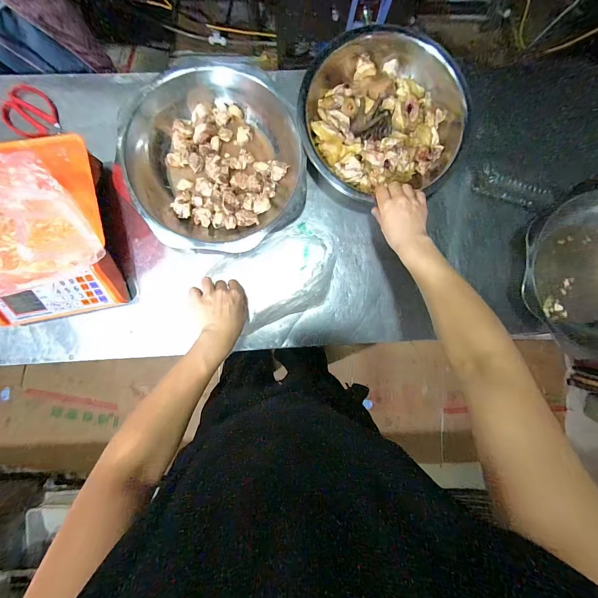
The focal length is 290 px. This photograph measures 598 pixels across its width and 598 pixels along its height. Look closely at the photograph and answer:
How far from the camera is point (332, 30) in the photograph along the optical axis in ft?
3.939

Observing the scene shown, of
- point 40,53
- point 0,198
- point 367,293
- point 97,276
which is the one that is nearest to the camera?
point 0,198

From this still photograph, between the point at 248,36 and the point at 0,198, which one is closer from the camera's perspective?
the point at 0,198

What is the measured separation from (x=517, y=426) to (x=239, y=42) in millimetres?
1821

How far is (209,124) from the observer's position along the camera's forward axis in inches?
23.71

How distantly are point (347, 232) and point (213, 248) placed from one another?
0.952ft

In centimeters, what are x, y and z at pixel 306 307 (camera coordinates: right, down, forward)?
(1.5, 1.8, 61.0)

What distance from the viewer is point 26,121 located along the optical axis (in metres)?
0.613

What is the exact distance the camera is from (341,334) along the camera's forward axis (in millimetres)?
643

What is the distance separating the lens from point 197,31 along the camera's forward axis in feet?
4.838

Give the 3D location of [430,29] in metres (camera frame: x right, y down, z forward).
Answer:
(0.381, -0.782, 0.847)

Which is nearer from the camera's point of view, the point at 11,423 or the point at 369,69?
the point at 369,69

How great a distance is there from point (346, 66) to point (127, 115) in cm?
45.2

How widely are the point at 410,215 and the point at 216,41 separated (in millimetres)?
1512

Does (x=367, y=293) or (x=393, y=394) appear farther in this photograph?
(x=393, y=394)

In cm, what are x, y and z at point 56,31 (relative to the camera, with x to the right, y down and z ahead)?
(-61.0, -67.3, 73.4)

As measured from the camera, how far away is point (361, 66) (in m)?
0.588

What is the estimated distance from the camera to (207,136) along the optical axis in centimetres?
60.7

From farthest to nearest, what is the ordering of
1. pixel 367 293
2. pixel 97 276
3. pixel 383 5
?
pixel 383 5
pixel 367 293
pixel 97 276

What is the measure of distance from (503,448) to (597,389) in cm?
203.7

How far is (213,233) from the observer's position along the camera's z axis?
0.613 m

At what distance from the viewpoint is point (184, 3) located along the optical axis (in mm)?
1375

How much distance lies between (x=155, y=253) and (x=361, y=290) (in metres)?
0.449
